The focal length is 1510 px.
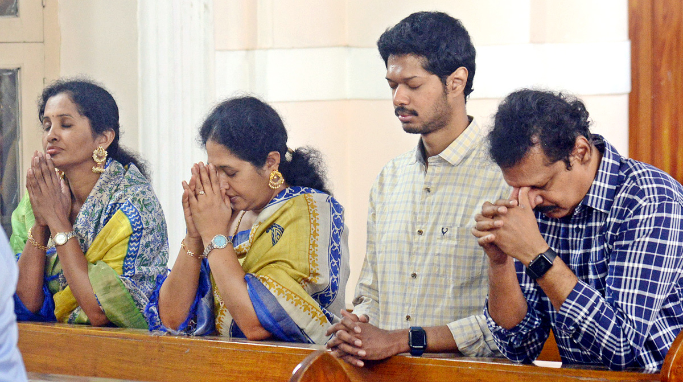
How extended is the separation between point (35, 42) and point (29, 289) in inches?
138

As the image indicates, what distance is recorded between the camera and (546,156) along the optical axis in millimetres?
3713

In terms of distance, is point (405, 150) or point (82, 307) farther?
point (405, 150)

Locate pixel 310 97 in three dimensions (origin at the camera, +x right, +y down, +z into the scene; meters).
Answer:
(-0.17, -0.51, 8.23)

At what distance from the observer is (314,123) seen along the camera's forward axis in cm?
823

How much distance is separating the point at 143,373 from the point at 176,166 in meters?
3.74

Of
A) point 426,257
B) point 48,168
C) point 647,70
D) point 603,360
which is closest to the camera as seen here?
point 603,360

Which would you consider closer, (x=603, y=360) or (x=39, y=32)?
(x=603, y=360)

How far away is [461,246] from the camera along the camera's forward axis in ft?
14.5

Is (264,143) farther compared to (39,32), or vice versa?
(39,32)

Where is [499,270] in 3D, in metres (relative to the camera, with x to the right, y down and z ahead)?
(0.40, 0.20, 3.81)

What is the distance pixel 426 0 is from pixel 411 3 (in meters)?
0.11

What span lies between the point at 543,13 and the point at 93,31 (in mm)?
2544

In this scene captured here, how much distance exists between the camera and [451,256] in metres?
4.44

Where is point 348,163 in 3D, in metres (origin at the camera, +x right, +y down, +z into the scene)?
(0.04, -0.15, 8.34)

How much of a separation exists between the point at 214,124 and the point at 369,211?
1.91 ft

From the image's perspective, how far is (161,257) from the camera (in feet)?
17.6

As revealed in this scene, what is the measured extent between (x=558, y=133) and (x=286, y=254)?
3.73 feet

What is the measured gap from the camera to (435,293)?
4.46m

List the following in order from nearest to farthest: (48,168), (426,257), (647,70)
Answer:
(426,257), (48,168), (647,70)

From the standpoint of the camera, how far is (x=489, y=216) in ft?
12.5

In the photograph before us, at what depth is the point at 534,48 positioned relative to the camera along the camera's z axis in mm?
7809

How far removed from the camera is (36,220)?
17.6 feet
